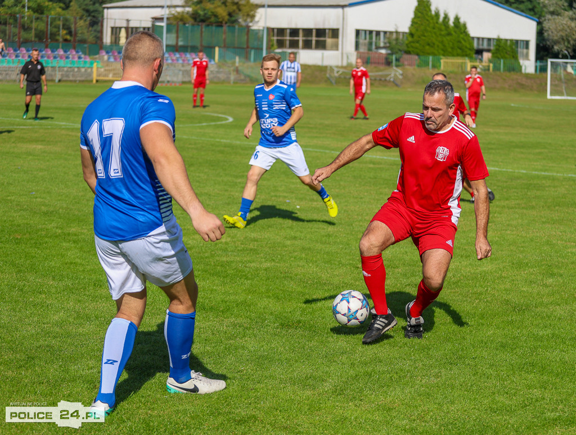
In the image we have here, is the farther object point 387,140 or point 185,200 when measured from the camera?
point 387,140

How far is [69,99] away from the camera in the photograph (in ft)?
101

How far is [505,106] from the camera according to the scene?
39812 millimetres

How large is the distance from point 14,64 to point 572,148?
3833cm

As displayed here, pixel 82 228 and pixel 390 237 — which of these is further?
pixel 82 228

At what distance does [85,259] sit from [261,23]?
69316mm

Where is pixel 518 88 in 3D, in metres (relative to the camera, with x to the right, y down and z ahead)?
(22.74, -12.72, 64.94)

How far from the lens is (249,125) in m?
10.1

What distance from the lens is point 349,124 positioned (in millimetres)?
24812

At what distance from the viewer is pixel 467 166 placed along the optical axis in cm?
532

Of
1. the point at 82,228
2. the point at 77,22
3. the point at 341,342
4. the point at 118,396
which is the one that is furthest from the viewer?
the point at 77,22

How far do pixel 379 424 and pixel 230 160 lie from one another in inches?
461

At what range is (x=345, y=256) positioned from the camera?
8031mm

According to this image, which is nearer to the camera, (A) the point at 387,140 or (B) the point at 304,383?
(B) the point at 304,383

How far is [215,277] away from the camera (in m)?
7.02

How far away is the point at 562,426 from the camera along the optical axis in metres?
4.05

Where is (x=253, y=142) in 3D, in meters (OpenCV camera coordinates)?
(-0.99, -2.17, 18.91)

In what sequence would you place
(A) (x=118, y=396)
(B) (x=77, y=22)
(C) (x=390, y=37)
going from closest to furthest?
(A) (x=118, y=396) → (B) (x=77, y=22) → (C) (x=390, y=37)

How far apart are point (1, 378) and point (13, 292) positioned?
192cm

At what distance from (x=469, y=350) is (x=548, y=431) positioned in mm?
1284

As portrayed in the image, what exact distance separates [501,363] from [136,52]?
3.45 m

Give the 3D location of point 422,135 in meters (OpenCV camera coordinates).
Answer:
(1.11, -0.68, 5.43)

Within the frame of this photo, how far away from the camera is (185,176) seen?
139 inches
